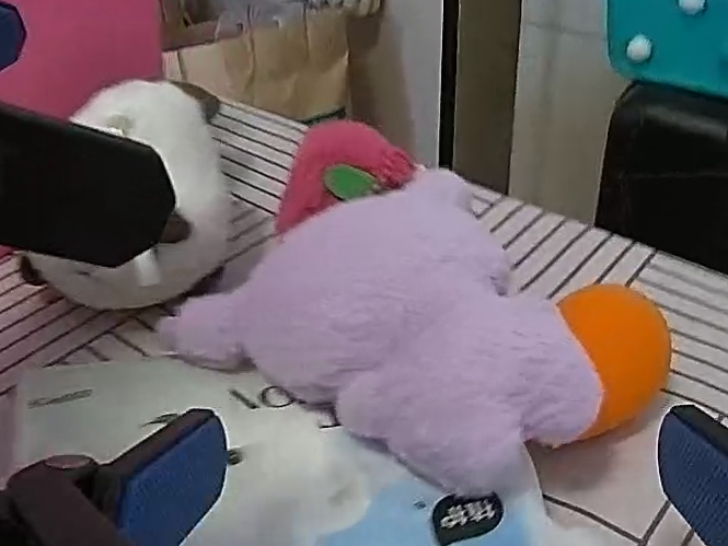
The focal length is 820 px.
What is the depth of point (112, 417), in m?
0.194
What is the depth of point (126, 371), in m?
0.211
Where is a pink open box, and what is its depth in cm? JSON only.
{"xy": [45, 6], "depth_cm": 26.4}
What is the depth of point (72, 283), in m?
0.238
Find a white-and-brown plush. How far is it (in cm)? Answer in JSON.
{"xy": [199, 182], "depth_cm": 24.5}
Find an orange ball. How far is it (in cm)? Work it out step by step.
Position in the image: (620, 345)
Edges: (606, 285), (631, 423)
Size in the image = sqrt((631 - 606)**2 + (423 - 285)**2) = 140 px
Real size ~ 3.9 cm
Depth = focal length * real size / size in the image = 820 * 3.9 / 140 = 22.8 cm
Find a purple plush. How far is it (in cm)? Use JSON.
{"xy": [406, 334], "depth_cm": 18.9}
